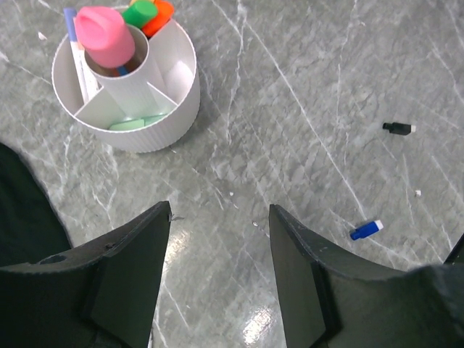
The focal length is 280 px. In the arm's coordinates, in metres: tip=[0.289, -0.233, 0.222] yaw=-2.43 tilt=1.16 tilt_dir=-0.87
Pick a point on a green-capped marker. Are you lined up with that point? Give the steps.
Green-capped marker: at (142, 11)
Going straight down, the gripper lands at: (222, 236)
Error right in the picture ≈ -0.080 m
Error up in the picture ≈ 0.197 m
Picture right, in the arm's axes = (cos(yaw), sin(yaw)) = (cos(-2.43), sin(-2.43)) = (-0.757, -0.653)
Picture up, in the arm's axes = (-sin(yaw), cos(yaw)) = (0.653, -0.757)
Move = error right * picture right + error up * picture up = -0.080 * (-0.757, -0.653) + 0.197 * (0.653, -0.757) = (0.189, -0.097) m
Target = tip + move = (0.289, -0.233) + (0.189, -0.097) = (0.478, -0.330) m
Distance to move = sqrt(0.189^2 + (-0.097)^2) = 0.212 m
Lined up (within 0.02 m)? 0.212 >= 0.02, so no
